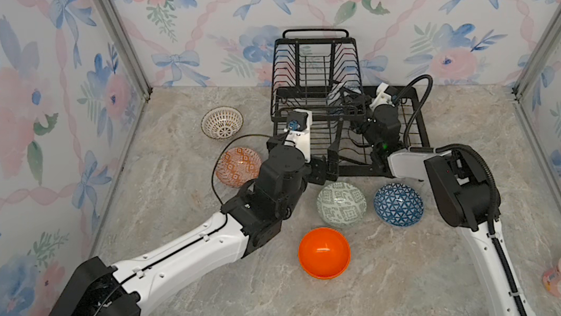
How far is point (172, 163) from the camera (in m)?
1.062
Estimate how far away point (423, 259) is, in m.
0.897
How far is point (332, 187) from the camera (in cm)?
95.5
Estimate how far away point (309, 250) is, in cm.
86.3
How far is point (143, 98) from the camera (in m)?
1.265
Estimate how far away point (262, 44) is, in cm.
114.2
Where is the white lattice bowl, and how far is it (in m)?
(223, 122), 1.116 m
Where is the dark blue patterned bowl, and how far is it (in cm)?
(399, 205), 96.3 cm
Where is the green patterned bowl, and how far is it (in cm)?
(342, 204), 96.1 cm
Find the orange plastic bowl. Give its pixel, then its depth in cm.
(324, 253), 87.3 cm
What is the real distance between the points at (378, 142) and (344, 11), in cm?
37.4
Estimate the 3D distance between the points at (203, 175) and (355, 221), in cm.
41.4
